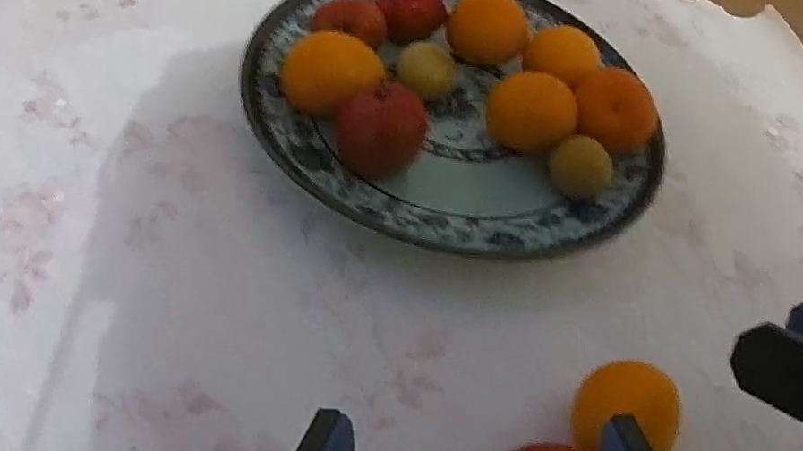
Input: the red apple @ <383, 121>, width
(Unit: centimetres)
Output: It measures about 3.1 cm.
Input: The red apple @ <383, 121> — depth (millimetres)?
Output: The red apple @ <383, 121> sits about 167 mm away.
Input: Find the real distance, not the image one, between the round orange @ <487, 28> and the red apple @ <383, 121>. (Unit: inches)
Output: Estimated: 3.1 in.
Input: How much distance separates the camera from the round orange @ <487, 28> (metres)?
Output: The camera is 0.213 m from the round orange @ <487, 28>.
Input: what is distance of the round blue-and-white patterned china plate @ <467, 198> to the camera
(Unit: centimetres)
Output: Looks like 19.4 cm.
